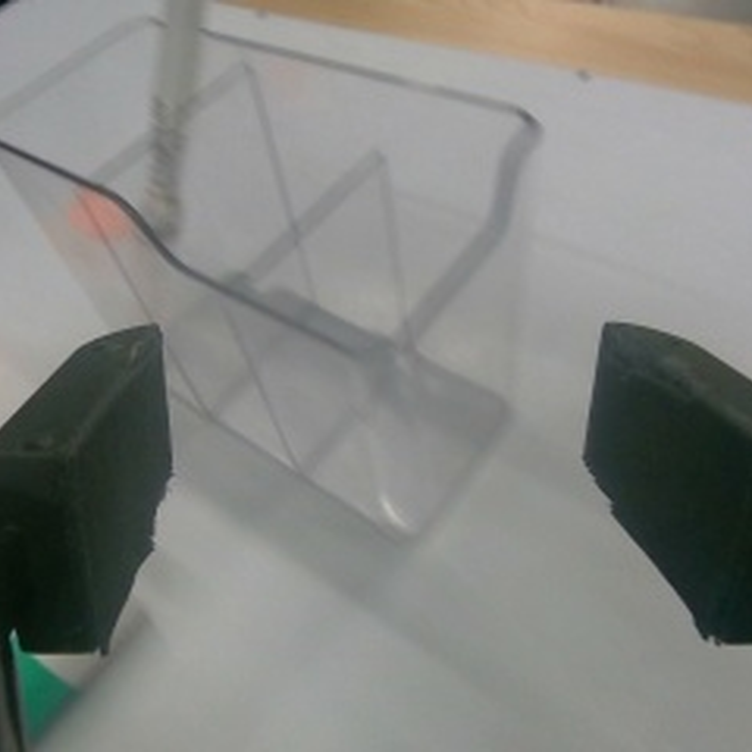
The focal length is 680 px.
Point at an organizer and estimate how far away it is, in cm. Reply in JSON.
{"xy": [352, 211], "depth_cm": 17.3}
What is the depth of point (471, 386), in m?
0.178
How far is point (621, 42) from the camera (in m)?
0.365
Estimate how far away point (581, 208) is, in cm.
26.4
